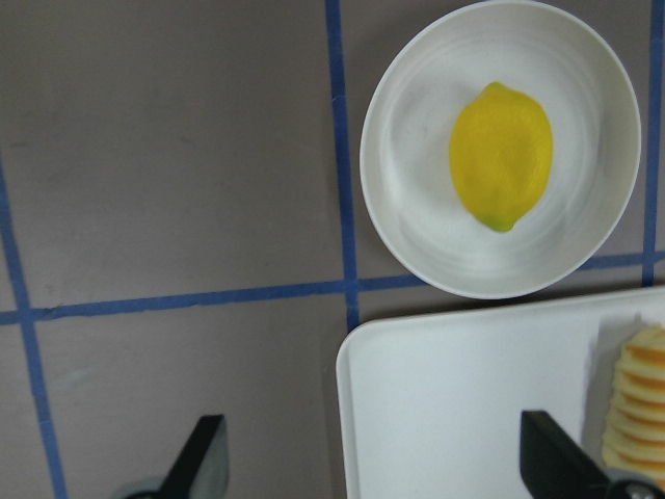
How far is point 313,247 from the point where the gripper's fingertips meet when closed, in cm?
21.0

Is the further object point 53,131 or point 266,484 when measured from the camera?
point 266,484

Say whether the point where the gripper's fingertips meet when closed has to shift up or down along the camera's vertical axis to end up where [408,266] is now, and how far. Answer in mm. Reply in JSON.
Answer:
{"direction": "up", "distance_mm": 46}

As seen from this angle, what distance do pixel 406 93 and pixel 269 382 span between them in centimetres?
23.9

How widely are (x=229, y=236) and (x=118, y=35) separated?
0.152 meters

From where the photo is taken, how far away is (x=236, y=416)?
38.0cm

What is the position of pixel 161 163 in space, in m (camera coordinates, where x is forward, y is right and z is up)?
(0.339, -0.121, 0.060)

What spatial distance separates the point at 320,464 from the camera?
39.4 cm

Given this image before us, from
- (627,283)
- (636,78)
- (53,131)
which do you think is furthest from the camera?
(627,283)

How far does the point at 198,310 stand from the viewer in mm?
361

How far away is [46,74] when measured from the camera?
321 mm

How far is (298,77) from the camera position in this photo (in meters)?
0.335

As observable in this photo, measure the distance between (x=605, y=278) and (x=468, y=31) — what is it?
8.59 inches

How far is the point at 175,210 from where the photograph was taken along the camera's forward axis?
0.346m

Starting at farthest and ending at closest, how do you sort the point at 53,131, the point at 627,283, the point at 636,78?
the point at 627,283 → the point at 636,78 → the point at 53,131

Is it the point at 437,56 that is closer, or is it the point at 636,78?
the point at 437,56

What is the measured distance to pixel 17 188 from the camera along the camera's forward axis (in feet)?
1.096

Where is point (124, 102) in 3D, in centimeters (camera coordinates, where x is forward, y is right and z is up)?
(32.9, -14.3, 10.0)

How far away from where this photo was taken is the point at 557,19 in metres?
0.319

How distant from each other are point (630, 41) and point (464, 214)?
172 mm

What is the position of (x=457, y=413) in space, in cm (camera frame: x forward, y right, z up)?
(39.4, 10.0, -13.3)

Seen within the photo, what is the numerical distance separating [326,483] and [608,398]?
0.804 feet

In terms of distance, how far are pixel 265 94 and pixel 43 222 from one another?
0.594 feet

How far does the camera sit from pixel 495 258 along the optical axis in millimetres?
366

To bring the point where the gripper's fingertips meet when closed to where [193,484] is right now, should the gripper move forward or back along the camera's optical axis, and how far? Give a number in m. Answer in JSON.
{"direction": "back", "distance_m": 0.047}

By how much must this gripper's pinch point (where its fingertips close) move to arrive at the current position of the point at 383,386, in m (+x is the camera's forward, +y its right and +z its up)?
(0.224, 0.027, -0.051)

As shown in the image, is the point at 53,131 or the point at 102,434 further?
the point at 102,434
